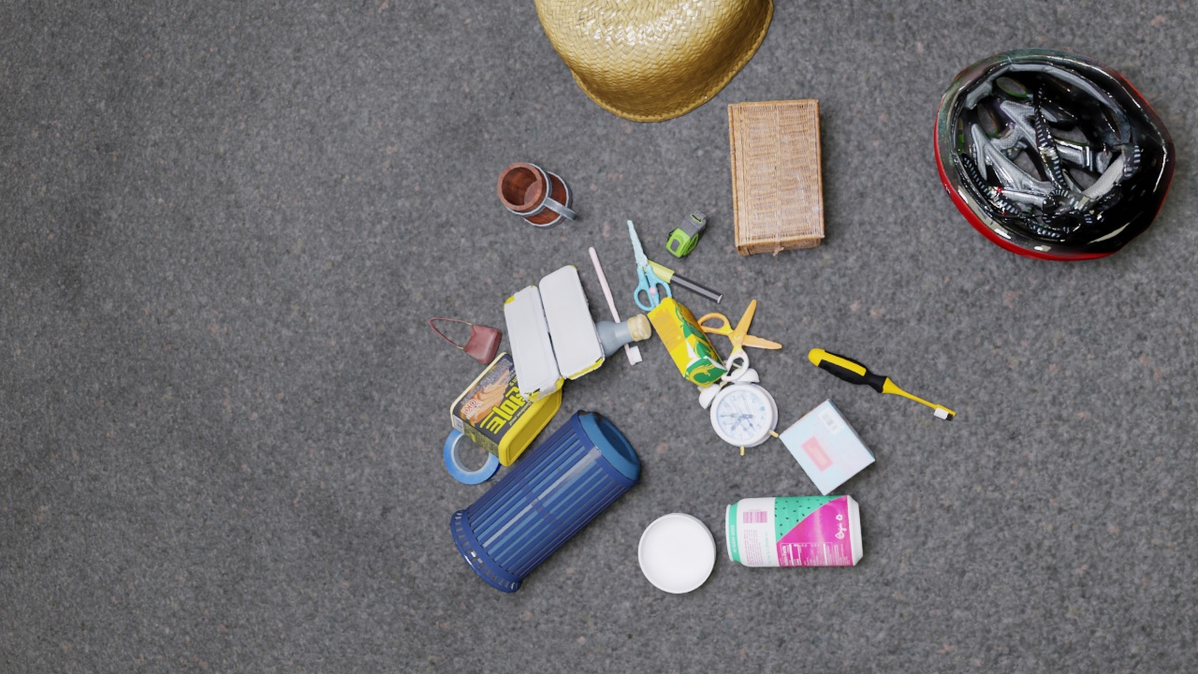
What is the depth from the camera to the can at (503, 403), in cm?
121.7
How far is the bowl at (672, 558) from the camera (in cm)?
117.4
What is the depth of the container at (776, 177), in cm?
112.1
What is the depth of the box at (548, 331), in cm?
119.2
